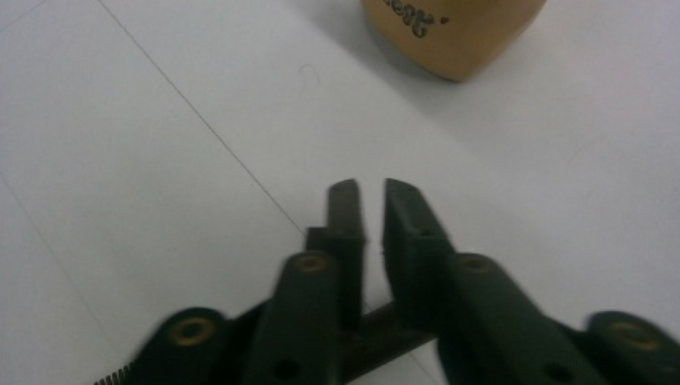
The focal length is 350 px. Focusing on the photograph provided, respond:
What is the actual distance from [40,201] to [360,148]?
15.6 centimetres

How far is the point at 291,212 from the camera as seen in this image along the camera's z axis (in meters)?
0.159

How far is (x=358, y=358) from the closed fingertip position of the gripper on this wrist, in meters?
0.049

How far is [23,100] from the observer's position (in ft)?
0.597

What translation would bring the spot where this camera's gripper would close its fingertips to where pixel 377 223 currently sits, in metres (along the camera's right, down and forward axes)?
(0.008, 0.007, 0.042)

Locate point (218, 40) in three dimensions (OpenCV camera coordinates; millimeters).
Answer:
(-64, -81, 185)

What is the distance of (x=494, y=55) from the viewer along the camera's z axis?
0.152m

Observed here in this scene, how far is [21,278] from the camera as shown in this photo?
15.8cm

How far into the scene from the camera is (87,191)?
6.58 inches

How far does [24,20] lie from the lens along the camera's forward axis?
0.195 m

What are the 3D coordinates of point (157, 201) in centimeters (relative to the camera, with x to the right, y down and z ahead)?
(-8.6, 0.4, 16.4)

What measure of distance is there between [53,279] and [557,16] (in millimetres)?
275

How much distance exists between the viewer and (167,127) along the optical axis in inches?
6.84

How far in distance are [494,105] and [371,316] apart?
0.379 ft

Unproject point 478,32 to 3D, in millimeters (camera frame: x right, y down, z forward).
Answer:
(54, -62, 135)

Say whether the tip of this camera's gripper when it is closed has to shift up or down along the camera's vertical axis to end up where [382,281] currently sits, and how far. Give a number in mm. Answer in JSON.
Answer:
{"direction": "down", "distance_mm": 32}

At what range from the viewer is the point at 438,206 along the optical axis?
0.512 ft

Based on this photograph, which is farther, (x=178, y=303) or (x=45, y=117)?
(x=45, y=117)

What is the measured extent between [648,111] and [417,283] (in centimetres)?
16.4

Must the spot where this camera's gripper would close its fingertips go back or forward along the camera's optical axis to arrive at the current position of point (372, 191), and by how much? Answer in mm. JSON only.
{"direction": "forward", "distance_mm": 47}

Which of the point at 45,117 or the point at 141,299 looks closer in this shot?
the point at 141,299

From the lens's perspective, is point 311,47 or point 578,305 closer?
point 578,305

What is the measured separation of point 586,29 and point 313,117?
14.4 cm

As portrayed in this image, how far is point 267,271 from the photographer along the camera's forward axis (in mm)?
153

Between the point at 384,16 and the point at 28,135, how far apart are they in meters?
0.187
